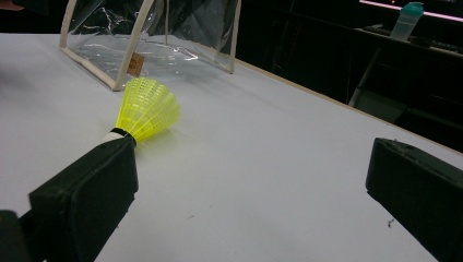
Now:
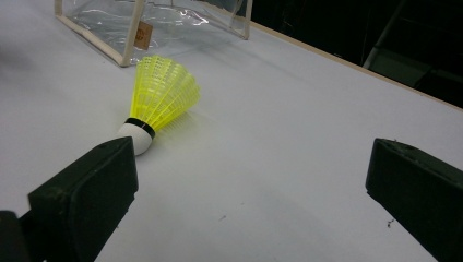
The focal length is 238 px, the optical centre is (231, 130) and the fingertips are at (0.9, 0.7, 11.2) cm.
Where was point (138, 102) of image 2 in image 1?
[123, 115]
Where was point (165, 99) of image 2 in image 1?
[147, 114]
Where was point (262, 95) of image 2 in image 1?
[241, 119]
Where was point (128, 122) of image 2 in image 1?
[112, 131]
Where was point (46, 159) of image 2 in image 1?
[33, 163]
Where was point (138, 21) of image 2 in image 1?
[132, 52]
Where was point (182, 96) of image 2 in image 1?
[164, 112]
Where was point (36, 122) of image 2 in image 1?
[28, 132]
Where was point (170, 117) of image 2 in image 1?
[152, 130]
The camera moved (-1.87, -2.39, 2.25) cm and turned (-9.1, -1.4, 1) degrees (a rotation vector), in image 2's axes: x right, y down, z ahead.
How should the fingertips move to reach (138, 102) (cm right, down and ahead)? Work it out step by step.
In image 1: (123, 115)
Lens distortion: small
Corrected for the turn = (123, 115) rotated by (9.1, 1.4, -1) degrees = (127, 79)
Shift in y = 79 − 102 = -23 px
Pixels from centre = 79 − 130 = -51 px
Depth = (focal length × move down − pixels from centre × move ahead) ÷ shift = (238 × (-2.39) − (-51) × 2.25) ÷ (-23) = (-568.82 − (-114.75)) ÷ (-23) = -454.07 ÷ (-23) = 19.7 cm
Right of the camera = (x − centre x) × depth ÷ focal length = (138 − 231) × 19.7 ÷ 238 = -7.7 cm
Down from the camera = (y − centre y) × depth ÷ focal length = (102 − 130) × 19.7 ÷ 238 = -2.3 cm
Offset = (right, down, depth) − fingertips = (-7.7, -2.3, 19.7) − (0.9, 0.7, 11.2) = (-8.6, -3.0, 8.5) cm
Between the fingers? no
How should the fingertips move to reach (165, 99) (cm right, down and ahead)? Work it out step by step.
In image 1: (147, 114)
Lens distortion: small
Corrected for the turn = (147, 114) rotated by (9.1, 1.4, -1) degrees = (151, 77)
Shift in y = 77 − 99 = -22 px
Pixels from centre = 77 − 130 = -53 px
Depth = (focal length × move down − pixels from centre × move ahead) ÷ shift = (238 × (-2.39) − (-53) × 2.25) ÷ (-22) = (-568.82 − (-119.25)) ÷ (-22) = -449.57 ÷ (-22) = 20.4 cm
Right of the camera = (x − centre x) × depth ÷ focal length = (165 − 231) × 20.4 ÷ 238 = -5.7 cm
Down from the camera = (y − centre y) × depth ÷ focal length = (99 − 130) × 20.4 ÷ 238 = -2.7 cm
Offset = (right, down, depth) − fingertips = (-5.7, -2.7, 20.4) − (0.9, 0.7, 11.2) = (-6.6, -3.4, 9.2) cm
Between the fingers? no
